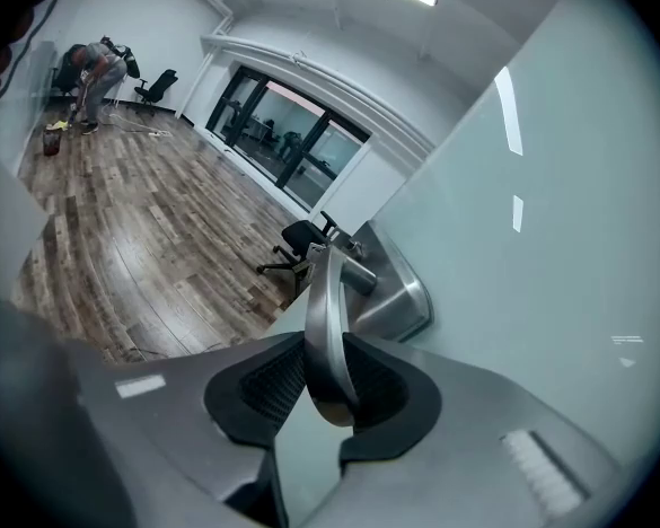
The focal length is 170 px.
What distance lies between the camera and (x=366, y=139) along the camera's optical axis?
7.231 ft

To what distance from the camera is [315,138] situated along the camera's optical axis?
241.1 cm

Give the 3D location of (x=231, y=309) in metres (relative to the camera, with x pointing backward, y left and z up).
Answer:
(-1.070, 0.678, -0.322)

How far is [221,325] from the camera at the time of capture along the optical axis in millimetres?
953

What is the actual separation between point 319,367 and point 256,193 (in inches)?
109.42

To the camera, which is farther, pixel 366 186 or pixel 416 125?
pixel 366 186

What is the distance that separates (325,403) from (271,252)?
1776mm

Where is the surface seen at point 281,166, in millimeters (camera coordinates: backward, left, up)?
(-2718, 878, 1747)

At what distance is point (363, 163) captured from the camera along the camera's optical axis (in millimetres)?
2268

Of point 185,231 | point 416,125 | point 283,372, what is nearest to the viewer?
point 283,372

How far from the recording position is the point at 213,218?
1.449 meters

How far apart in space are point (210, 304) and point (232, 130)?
11.037 feet

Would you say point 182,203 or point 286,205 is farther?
point 286,205

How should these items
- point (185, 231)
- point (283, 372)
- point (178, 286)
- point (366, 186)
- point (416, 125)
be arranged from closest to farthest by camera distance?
point (283, 372) → point (178, 286) → point (185, 231) → point (416, 125) → point (366, 186)

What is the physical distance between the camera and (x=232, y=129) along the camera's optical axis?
244.5 cm

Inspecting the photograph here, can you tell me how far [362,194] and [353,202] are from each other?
18.4 cm

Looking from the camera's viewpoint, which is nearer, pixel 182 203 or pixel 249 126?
pixel 182 203

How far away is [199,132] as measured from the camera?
92.32 inches

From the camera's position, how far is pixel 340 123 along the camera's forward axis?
219.9 cm

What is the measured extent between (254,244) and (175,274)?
83.3cm

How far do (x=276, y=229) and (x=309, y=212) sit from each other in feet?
2.934

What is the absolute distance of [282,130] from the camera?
2.460 meters

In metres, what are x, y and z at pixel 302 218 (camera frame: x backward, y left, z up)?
(-2.730, 0.450, 0.756)
